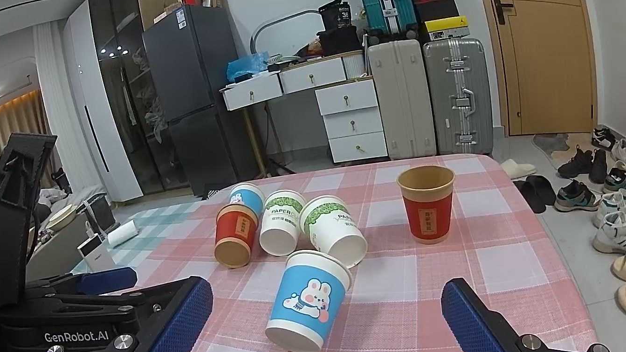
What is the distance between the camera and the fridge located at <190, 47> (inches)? The camera is 63.0 in from the fridge located at <190, 47>.
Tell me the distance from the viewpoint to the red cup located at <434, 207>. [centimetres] Maybe 32.5 cm.
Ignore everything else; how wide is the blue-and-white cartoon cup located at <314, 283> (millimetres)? About 58 mm, judging by the image.
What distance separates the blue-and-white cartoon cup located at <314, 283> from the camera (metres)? Estimated at 0.256 m.
